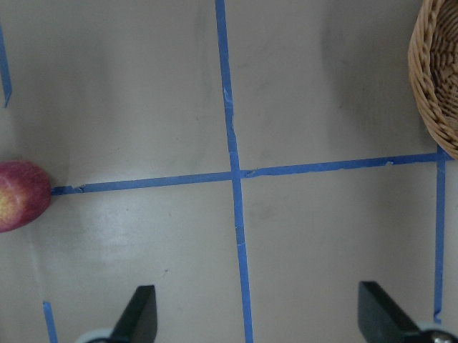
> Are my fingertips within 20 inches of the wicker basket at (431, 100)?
Yep.
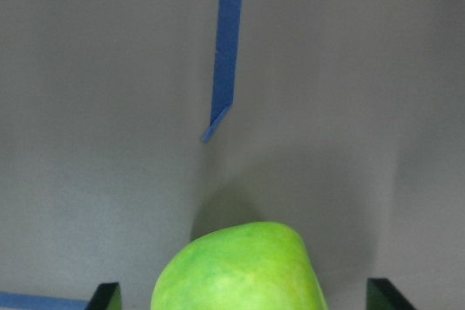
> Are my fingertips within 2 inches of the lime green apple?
Yep.
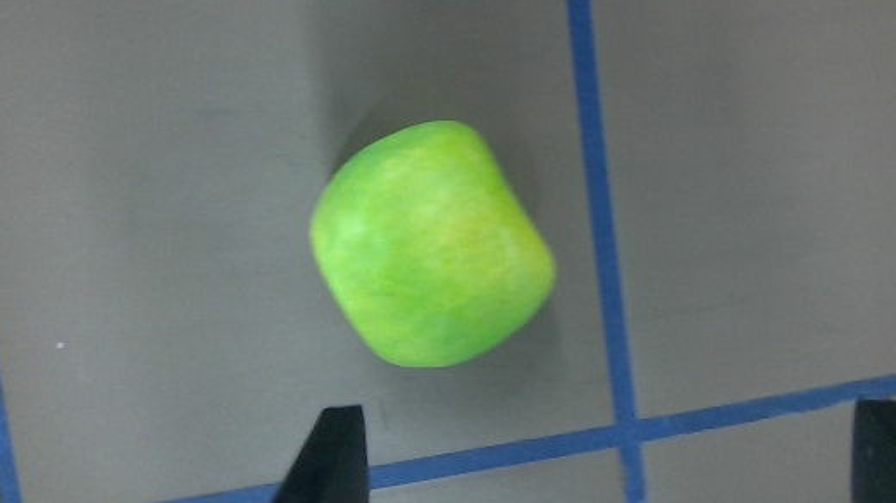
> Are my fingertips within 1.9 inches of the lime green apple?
Nope.
